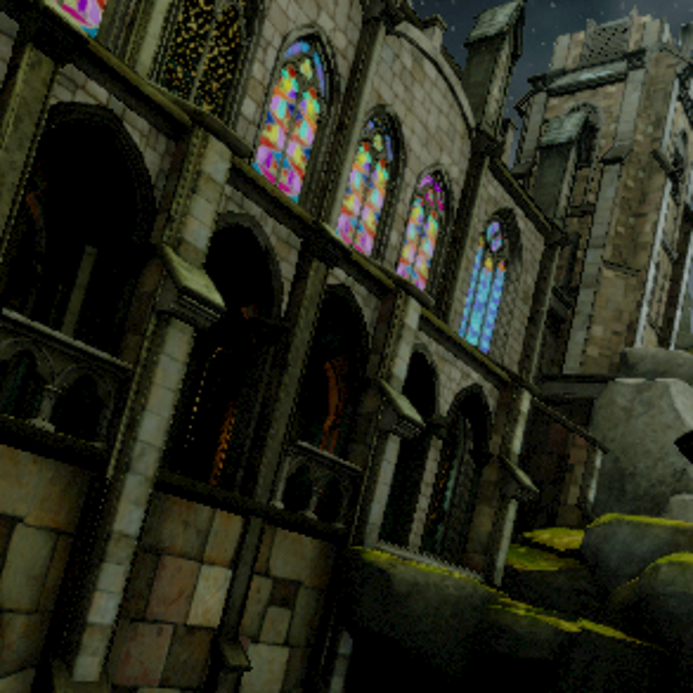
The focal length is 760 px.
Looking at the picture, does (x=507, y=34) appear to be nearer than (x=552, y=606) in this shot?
No

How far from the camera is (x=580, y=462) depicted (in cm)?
2537

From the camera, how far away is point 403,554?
53.6 ft

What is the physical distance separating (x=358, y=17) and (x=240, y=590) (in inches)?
588

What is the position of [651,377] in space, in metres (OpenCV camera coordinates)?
(11.13, 1.34, 28.82)

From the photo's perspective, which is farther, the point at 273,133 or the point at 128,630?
the point at 273,133

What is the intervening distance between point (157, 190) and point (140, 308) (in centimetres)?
198

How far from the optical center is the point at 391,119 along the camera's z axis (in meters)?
22.1

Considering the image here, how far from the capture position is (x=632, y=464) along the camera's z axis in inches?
1038

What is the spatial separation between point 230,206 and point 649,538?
43.5ft

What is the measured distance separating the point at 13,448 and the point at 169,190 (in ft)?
15.6

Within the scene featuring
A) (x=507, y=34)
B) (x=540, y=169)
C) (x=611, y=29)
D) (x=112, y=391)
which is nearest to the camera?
(x=112, y=391)

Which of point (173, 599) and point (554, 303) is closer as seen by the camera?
point (173, 599)

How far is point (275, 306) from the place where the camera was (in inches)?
559

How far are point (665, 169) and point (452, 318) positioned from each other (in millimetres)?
14345

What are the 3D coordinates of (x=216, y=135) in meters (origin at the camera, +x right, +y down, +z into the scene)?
(-2.06, -3.17, 12.31)

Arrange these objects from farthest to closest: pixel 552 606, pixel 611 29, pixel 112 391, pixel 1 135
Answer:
pixel 611 29, pixel 552 606, pixel 112 391, pixel 1 135

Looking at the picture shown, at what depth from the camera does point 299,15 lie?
1907 centimetres

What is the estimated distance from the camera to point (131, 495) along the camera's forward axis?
34.7 feet

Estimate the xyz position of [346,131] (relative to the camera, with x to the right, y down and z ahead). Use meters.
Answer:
(-0.08, -5.15, 19.88)

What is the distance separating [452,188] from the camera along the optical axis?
24.5 m

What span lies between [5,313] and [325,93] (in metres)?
12.5

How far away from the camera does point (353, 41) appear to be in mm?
20675
